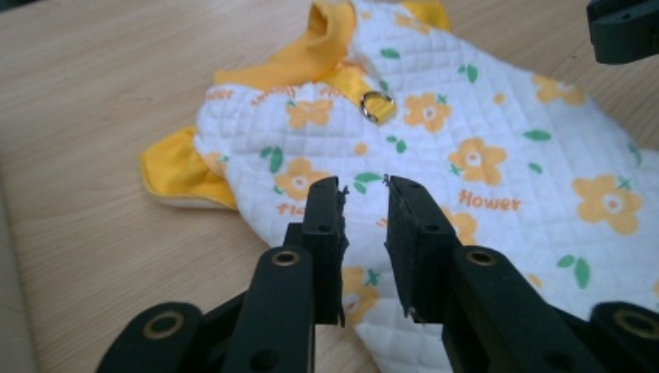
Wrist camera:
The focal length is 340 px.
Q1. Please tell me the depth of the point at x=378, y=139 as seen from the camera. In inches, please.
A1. 7.4 in.

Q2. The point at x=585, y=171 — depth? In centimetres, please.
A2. 16.2 cm.

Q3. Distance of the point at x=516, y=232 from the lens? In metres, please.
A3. 0.159 m.

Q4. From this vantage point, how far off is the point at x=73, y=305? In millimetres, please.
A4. 153 mm.

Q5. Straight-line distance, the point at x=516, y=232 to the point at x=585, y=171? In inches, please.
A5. 1.8 in.

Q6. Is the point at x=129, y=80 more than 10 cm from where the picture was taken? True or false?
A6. True.

